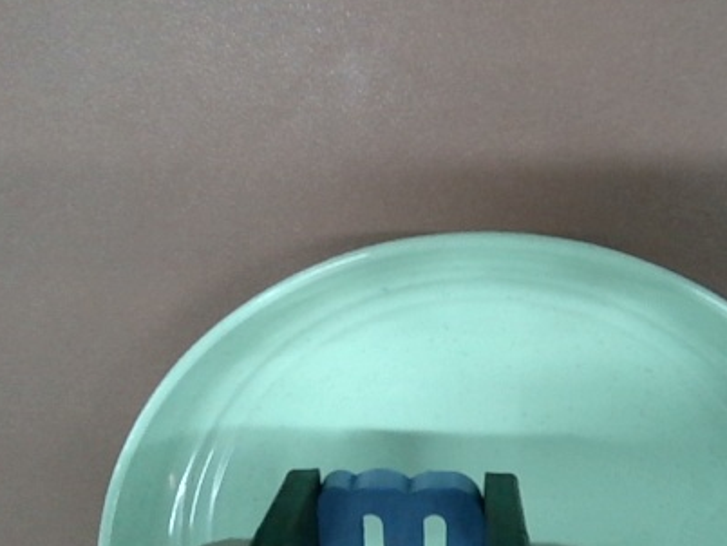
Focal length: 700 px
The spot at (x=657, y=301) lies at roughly 6.1 inches from the camera.
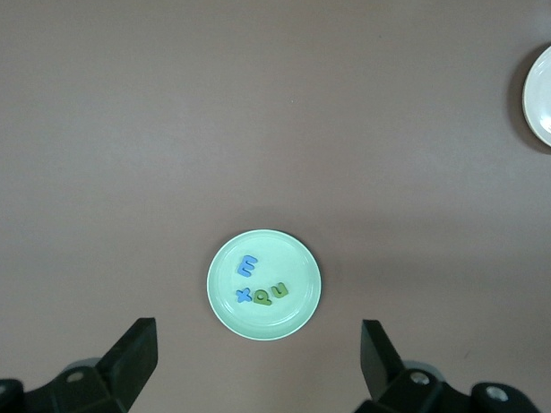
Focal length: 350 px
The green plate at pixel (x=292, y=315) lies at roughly 24.6 inches from the camera.
